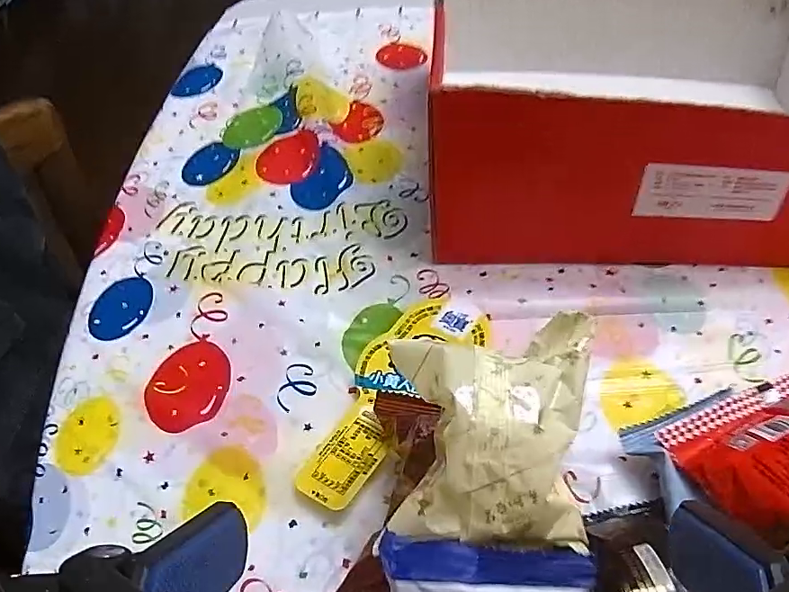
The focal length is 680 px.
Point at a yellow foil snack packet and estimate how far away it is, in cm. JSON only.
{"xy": [494, 485], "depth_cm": 19.1}
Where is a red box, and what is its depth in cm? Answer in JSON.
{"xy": [624, 103], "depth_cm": 26.9}
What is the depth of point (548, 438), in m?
0.193
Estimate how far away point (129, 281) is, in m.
0.351
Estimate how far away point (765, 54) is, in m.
0.456
